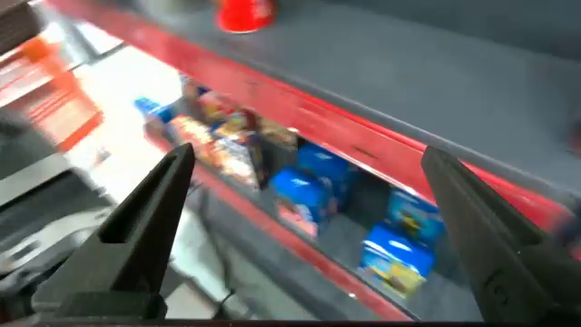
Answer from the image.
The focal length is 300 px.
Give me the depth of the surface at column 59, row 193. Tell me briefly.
Maybe 15.9 inches.
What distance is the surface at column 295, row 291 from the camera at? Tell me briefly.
40.2 inches, roughly.
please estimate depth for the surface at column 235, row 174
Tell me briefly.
Roughly 26.9 inches.
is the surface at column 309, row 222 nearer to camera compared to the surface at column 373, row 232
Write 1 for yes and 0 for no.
0
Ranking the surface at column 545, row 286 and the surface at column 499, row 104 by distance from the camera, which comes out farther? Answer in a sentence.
The surface at column 499, row 104 is more distant.
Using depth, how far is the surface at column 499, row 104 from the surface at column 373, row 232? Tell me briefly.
Straight line: 11.4 inches.
